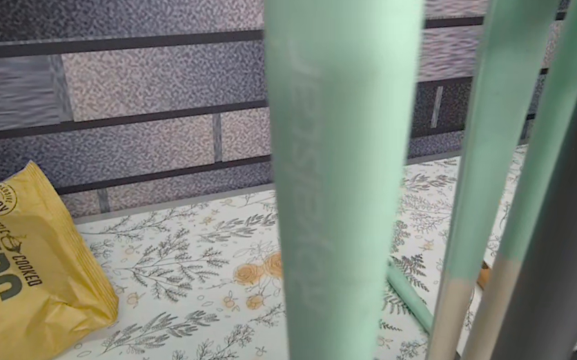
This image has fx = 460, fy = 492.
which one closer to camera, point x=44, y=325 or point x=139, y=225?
Point x=44, y=325
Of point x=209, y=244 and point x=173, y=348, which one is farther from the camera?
Point x=209, y=244
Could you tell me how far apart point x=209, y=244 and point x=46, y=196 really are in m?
Around 0.19 metres
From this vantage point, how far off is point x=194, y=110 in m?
Around 0.61 metres
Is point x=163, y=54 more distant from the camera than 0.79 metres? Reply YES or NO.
NO
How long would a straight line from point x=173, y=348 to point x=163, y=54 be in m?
Around 0.30 metres
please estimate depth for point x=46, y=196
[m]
Around 0.54 metres
